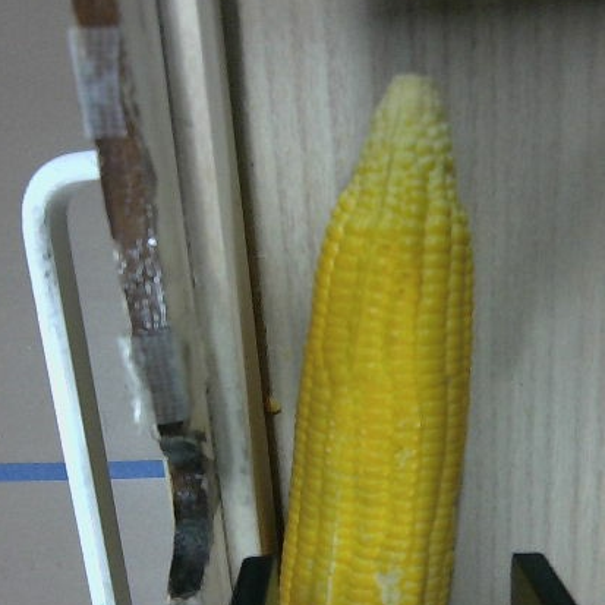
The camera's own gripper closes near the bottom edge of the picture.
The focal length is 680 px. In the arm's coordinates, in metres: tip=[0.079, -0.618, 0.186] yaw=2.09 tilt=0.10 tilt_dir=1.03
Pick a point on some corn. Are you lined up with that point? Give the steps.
Corn: pixel (366, 572)
Spot straight below the gripper: (380, 538)
Error right in the image ≈ -0.005 m
Error up in the image ≈ -0.010 m
Image right, in the arm's axes = (cos(yaw), sin(yaw)) = (cos(2.09), sin(2.09)) = (-0.496, 0.868)
Image up, in the arm's axes = (-sin(yaw), cos(yaw)) = (-0.868, -0.496)
Move = error right · image right + error up · image up = -0.005 · (-0.496, 0.868) + (-0.010) · (-0.868, -0.496) = (0.011, 0.001) m
New position = tip + move = (0.079, -0.618) + (0.011, 0.001) = (0.090, -0.617) m
Distance to move = √(0.011² + 0.001²) = 0.011 m
Lined up (within 0.02 m)? 0.011 < 0.02, so yes
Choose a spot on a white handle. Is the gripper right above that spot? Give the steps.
White handle: pixel (53, 183)
Spot straight below the gripper: (380, 538)
Error right in the image ≈ -0.081 m
Error up in the image ≈ 0.097 m
Image right, in the arm's axes = (cos(yaw), sin(yaw)) = (cos(2.09), sin(2.09)) = (-0.496, 0.868)
Image up, in the arm's axes = (-sin(yaw), cos(yaw)) = (-0.868, -0.496)
Move = error right · image right + error up · image up = -0.081 · (-0.496, 0.868) + 0.097 · (-0.868, -0.496) = (-0.044, -0.118) m
New position = tip + move = (0.079, -0.618) + (-0.044, -0.118) = (0.035, -0.736) m
Distance to move = √((-0.044)² + (-0.118)²) = 0.126 m
Lined up (within 0.02 m)? 0.126 ≥ 0.02, so no
